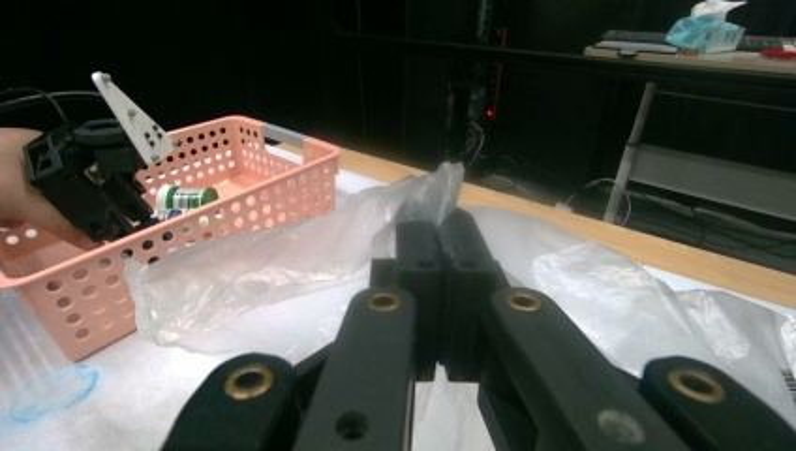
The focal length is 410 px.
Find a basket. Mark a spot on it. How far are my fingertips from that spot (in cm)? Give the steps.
Where the fingertips would meet: at (429, 249), depth ≈ 11.2 cm
Basket: at (275, 190), depth ≈ 37.4 cm
Forward = object depth - fingertip depth = 37.4 - 11.2 = 26.2 cm
Right of the fingertips ≈ -12.1 cm
Down from the fingertips ≈ -3.8 cm
Distance = sqrt(forward^2 + right^2 + down^2) = sqrt(26.2^2 + (-12.1)^2 + (-3.8)^2) = 29.1 cm
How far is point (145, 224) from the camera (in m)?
0.38
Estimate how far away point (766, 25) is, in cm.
139.2
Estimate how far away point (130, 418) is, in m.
0.25
